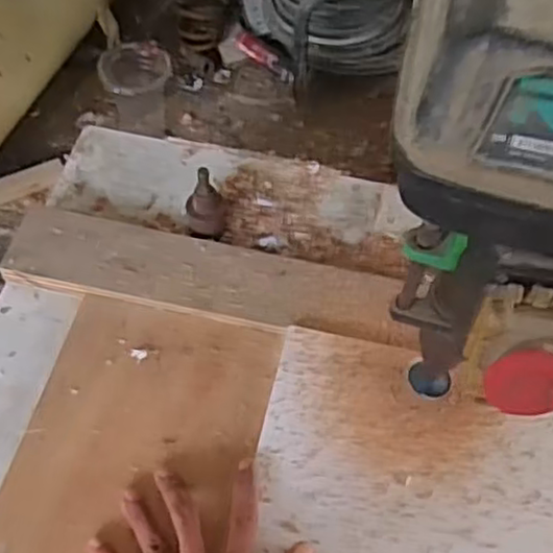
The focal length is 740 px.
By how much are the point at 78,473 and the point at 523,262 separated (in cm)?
37.3

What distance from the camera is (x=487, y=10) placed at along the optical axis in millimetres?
276

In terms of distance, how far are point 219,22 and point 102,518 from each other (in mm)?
801

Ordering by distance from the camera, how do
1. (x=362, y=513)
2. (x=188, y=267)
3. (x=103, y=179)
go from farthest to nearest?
1. (x=103, y=179)
2. (x=188, y=267)
3. (x=362, y=513)

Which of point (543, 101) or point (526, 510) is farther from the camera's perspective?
point (526, 510)

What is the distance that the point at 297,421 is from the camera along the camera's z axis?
552mm

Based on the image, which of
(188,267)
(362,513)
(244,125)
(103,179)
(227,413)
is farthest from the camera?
(244,125)

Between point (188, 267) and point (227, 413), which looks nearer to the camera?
point (227, 413)

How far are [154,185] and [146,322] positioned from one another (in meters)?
0.157

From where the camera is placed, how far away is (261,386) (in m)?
0.584

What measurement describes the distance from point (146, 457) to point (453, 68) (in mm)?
386

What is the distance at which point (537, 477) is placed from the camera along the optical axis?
20.74 inches

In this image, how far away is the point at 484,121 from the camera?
27.9 centimetres

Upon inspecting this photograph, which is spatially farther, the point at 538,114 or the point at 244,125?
the point at 244,125

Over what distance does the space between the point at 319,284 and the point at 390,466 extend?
0.174 metres

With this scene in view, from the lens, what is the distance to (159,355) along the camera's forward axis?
1.972 ft

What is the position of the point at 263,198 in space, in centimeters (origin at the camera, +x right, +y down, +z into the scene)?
(-1.1, -7.1, 70.4)

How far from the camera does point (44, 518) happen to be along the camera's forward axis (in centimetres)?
51.9

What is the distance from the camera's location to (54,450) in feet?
1.812

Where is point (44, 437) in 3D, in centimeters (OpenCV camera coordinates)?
(-17.4, 12.3, 55.8)

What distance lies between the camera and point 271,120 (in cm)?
108.6

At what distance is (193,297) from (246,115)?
52.1 cm

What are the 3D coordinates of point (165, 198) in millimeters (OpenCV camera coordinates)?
(-102, -70, 702)
